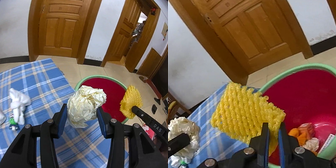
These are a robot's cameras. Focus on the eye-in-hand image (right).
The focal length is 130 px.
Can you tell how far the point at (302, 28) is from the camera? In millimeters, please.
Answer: It's about 1086mm away.
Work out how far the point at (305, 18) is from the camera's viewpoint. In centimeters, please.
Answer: Estimated at 102.1cm.
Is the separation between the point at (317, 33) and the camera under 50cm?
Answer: No
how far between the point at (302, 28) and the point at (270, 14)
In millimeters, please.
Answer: Around 395mm, point to point.
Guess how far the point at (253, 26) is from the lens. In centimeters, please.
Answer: I'd estimate 136.7cm.
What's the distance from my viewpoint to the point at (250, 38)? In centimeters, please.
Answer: That's 146.6cm.
